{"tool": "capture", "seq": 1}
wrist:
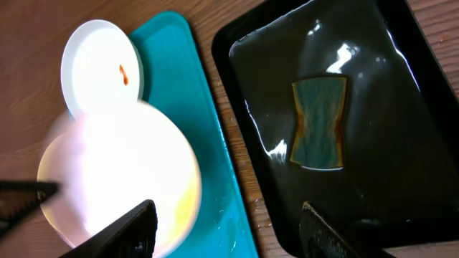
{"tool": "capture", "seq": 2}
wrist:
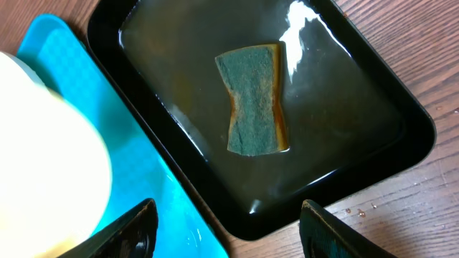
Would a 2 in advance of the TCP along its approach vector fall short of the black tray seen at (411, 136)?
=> yes
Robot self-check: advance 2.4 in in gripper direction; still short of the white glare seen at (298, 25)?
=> yes
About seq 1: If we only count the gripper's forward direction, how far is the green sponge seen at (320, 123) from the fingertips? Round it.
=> 6 in
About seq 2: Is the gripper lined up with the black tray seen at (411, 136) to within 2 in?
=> no
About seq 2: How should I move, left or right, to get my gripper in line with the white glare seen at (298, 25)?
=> right
